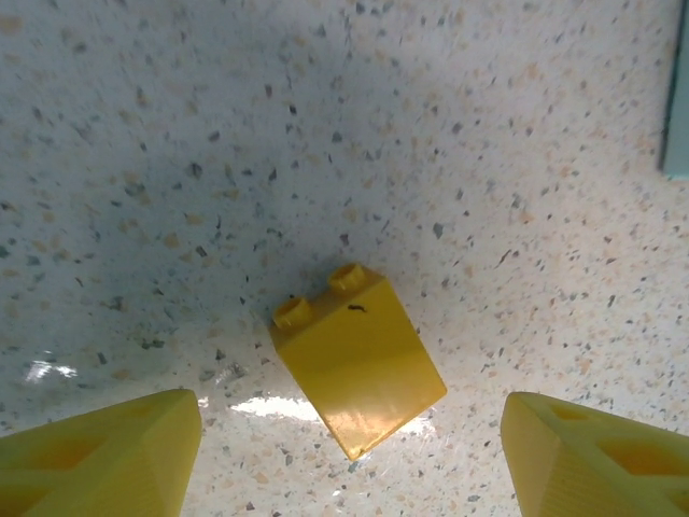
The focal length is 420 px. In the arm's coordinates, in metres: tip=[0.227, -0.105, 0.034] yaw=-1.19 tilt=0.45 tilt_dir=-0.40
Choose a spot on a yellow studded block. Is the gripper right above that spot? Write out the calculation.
Yellow studded block: at (352, 350)
Going straight down, the gripper lands at: (337, 392)
Error right in the picture ≈ 0.004 m
Error up in the picture ≈ 0.010 m
Picture right, in the arm's axes = (cos(yaw), sin(yaw)) = (cos(-1.19), sin(-1.19)) = (0.372, -0.928)
Picture up, in the arm's axes = (-sin(yaw), cos(yaw)) = (0.928, 0.372)
Move = error right * picture right + error up * picture up = 0.004 * (0.372, -0.928) + 0.010 * (0.928, 0.372) = (0.011, 0.000) m
Target = tip + move = (0.227, -0.105) + (0.011, 0.000) = (0.238, -0.105) m
Length of the move = sqrt(0.011^2 + 0.000^2) = 0.011 m
Lined up (within 0.02 m)? 0.011 < 0.02, so yes
